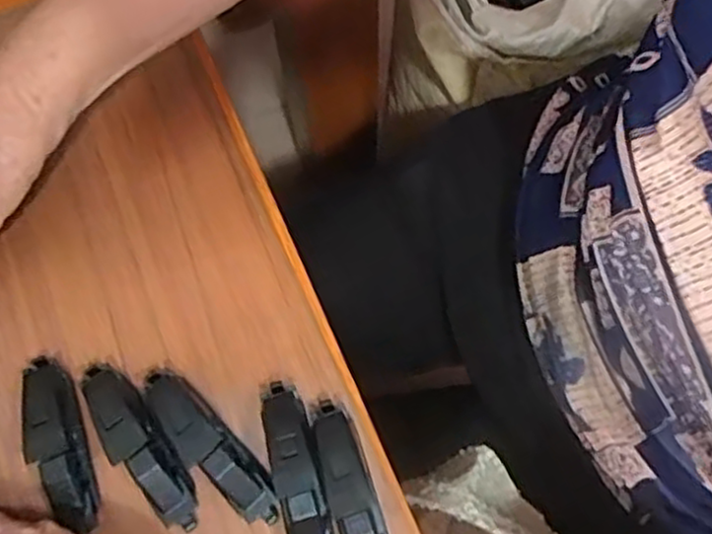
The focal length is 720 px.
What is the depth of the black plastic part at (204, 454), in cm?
31.2
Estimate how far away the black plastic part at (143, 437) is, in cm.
31.1
